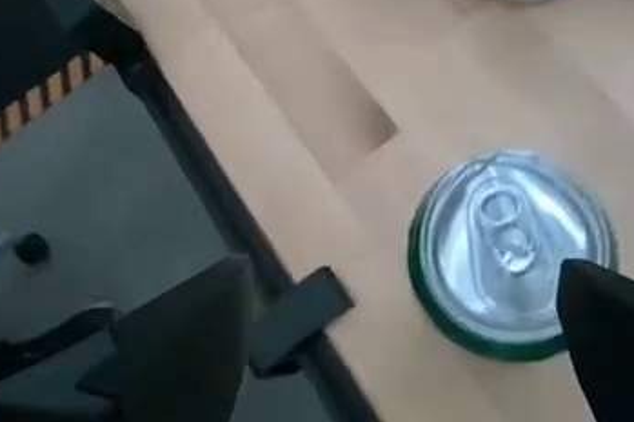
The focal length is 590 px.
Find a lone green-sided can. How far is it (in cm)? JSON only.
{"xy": [513, 251], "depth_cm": 16.9}
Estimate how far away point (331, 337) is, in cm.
29.2
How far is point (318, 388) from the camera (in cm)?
28.5
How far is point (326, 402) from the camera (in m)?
0.283
